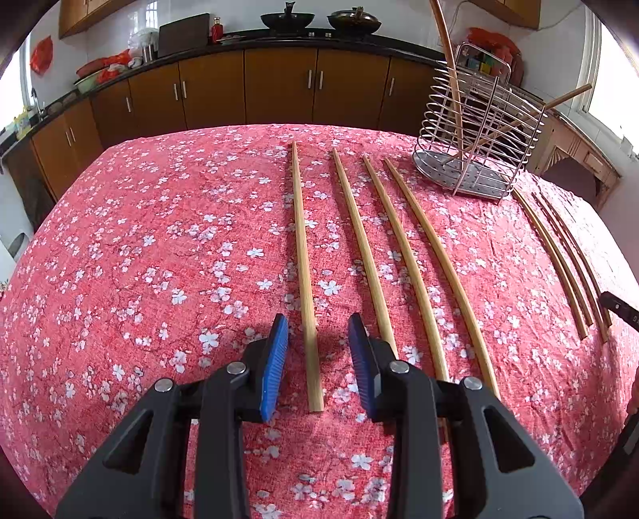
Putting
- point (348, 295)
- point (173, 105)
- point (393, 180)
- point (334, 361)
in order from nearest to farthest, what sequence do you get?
point (334, 361) < point (348, 295) < point (393, 180) < point (173, 105)

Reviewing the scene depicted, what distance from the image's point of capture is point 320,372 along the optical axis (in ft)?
0.368

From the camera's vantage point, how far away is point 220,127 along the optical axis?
0.976 feet

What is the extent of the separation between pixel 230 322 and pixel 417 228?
0.503 ft

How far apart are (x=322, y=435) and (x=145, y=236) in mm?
183

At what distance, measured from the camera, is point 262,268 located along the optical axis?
15.1 cm

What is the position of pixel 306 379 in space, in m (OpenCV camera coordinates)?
(-0.006, 0.058, 0.110)

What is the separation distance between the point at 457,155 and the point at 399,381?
0.269m

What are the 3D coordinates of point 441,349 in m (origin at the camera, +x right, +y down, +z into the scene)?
(0.068, 0.050, 0.118)

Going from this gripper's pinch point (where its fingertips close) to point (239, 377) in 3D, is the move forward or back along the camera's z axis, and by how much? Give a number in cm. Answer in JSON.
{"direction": "back", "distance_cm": 6.1}

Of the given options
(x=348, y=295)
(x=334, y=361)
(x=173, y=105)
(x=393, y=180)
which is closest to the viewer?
(x=334, y=361)

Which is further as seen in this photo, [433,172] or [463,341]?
[433,172]

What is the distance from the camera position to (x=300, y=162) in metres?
0.237

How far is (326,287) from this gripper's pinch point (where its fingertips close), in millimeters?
24

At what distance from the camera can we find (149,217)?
0.174m

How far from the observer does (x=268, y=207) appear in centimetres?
18.9

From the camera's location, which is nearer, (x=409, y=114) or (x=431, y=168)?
(x=431, y=168)

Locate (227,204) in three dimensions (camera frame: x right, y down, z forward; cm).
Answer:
(-7.5, -4.5, 18.9)

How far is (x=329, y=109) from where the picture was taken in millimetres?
1158

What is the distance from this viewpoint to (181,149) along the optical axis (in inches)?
10.02

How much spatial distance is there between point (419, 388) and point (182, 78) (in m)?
1.526

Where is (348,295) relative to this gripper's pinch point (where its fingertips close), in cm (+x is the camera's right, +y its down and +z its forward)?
(1.7, -1.4, 1.2)

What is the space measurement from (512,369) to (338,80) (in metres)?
1.347

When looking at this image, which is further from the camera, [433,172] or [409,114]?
[409,114]

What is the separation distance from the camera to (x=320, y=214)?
187 mm

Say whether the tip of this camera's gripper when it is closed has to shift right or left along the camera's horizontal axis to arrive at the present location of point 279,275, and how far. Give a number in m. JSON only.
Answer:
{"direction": "left", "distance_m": 0.024}

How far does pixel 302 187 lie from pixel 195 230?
0.321 feet
